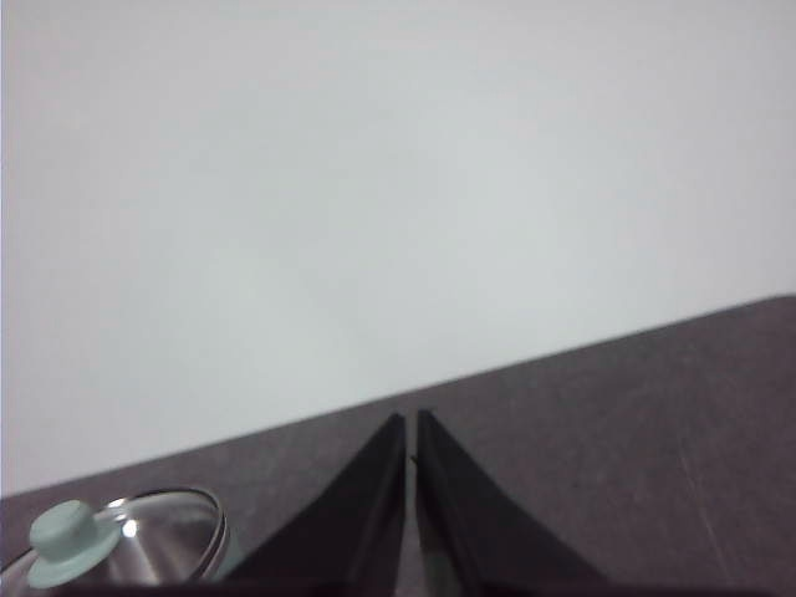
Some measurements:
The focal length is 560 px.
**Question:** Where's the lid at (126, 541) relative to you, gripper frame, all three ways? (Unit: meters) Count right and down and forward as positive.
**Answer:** [-0.170, 0.187, 0.158]

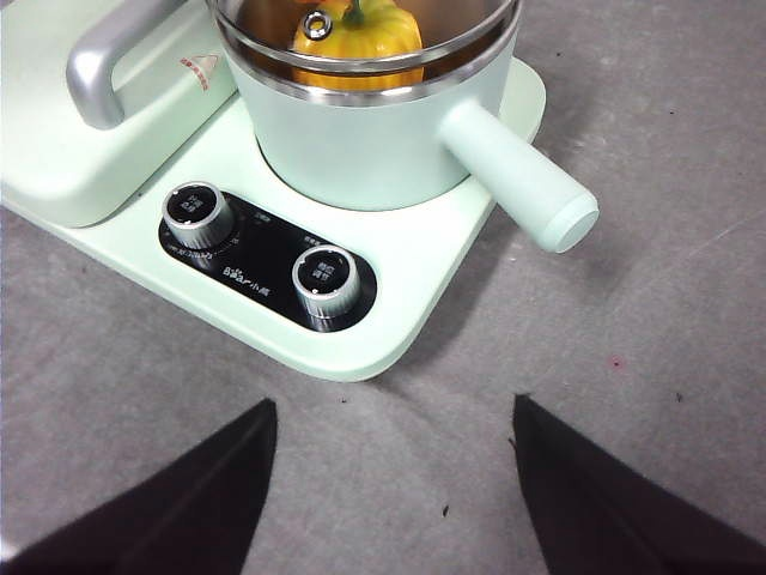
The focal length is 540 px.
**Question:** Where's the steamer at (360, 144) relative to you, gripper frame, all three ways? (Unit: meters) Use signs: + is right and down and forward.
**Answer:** [-0.016, -0.041, 0.167]

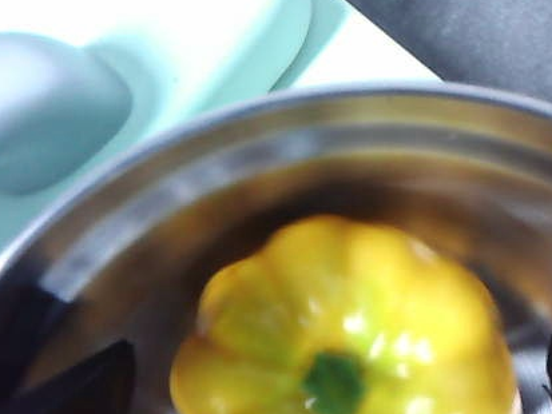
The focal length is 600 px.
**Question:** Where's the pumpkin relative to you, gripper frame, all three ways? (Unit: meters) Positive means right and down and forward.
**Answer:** [0.000, 0.001, -0.006]

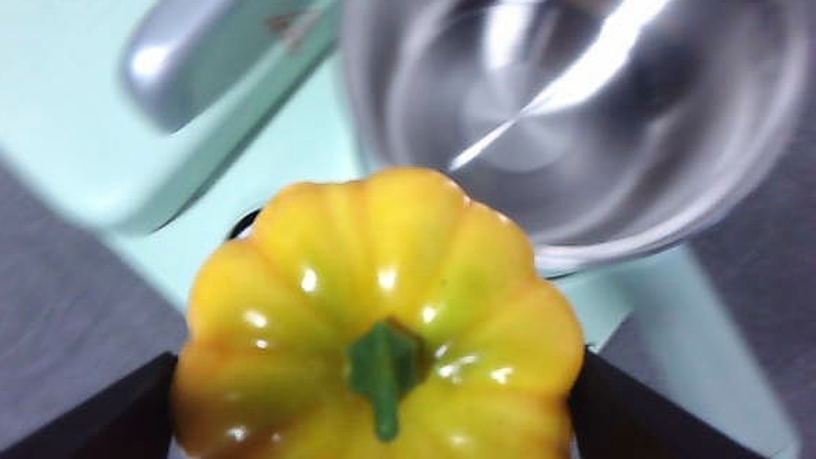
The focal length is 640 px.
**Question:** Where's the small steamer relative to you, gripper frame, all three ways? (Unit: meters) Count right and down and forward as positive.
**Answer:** [0.089, -0.039, 0.187]

